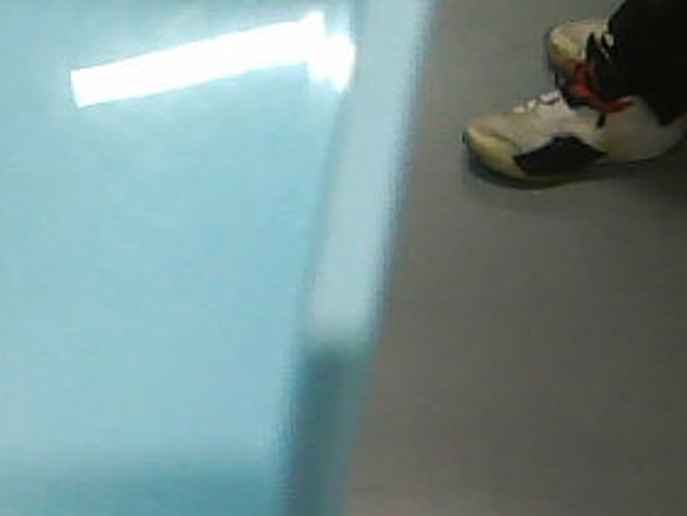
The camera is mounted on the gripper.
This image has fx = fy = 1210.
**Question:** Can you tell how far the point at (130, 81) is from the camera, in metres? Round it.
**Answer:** 0.21 metres

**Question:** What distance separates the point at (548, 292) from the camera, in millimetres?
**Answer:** 1594 millimetres

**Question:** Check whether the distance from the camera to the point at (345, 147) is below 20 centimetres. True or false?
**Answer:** True

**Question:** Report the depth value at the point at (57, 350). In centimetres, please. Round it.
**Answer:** 20 centimetres

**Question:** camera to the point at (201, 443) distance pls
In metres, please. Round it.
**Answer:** 0.18 metres

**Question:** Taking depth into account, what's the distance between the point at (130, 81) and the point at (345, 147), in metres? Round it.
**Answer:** 0.13 metres

